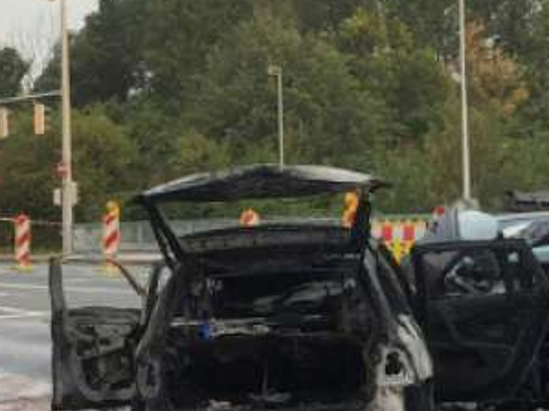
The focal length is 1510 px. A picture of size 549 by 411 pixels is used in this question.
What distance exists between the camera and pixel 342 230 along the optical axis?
9319 mm

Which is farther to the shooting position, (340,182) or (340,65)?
(340,65)

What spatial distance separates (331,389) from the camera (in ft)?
31.0

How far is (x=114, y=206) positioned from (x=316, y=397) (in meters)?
24.1

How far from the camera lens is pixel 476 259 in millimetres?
10153

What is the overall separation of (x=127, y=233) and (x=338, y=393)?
45902mm

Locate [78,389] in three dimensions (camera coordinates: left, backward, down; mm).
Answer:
(1264, -10042, 1201)

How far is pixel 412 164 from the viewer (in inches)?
2122

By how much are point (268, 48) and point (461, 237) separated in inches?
2602

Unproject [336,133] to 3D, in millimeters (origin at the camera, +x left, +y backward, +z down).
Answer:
(-3119, -75249, -3616)

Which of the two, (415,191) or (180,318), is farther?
(415,191)

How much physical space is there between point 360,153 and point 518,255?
63355 mm

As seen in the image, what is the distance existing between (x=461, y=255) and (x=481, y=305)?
36 centimetres

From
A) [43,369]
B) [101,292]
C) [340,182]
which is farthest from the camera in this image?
[101,292]

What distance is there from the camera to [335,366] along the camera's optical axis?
943 centimetres

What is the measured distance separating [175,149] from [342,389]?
63.7 metres

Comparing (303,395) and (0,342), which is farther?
(0,342)

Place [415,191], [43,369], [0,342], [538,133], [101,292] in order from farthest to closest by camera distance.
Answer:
[538,133] → [415,191] → [101,292] → [0,342] → [43,369]

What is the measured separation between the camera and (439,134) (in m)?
48.6

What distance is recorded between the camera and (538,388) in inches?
449

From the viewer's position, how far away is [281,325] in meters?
9.19

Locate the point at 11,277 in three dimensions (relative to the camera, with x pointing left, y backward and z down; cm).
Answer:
(590, -3519, 164)

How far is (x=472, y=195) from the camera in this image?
43.1 metres
